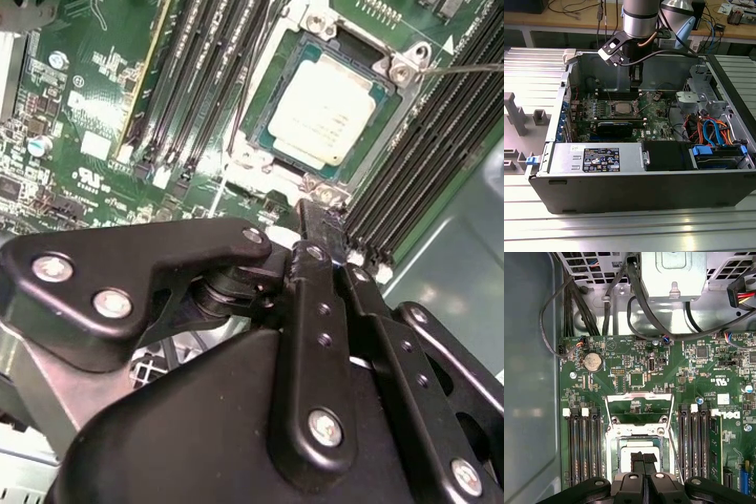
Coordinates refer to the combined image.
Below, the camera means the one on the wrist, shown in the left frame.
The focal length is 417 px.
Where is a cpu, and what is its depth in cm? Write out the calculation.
Position in the image: (331, 110)
Endpoints: (297, 157), (348, 68)
Apparent size = sqrt((348 - 297)**2 + (157 - 68)**2) = 103 px
True size ~ 4.8 cm
Distance from the camera = focal length * true size / apparent size = 417 * 4.8 / 103 = 19.4 cm
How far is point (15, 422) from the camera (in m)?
0.222
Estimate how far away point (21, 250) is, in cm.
6.9
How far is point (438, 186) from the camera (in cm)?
22.9
